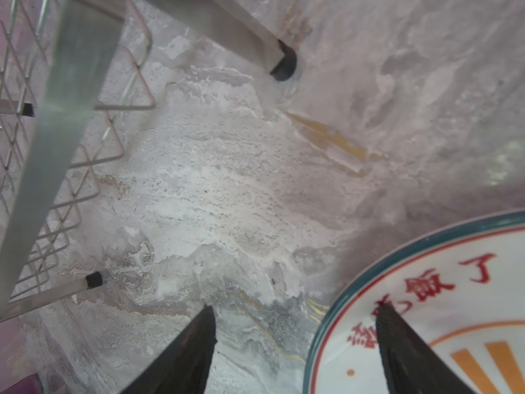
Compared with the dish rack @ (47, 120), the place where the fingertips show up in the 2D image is lower.
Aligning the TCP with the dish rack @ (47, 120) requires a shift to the left.
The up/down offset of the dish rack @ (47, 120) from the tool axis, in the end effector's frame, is 0.075 meters up.
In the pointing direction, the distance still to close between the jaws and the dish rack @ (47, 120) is 0.008 meters.
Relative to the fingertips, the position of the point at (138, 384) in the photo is lower.
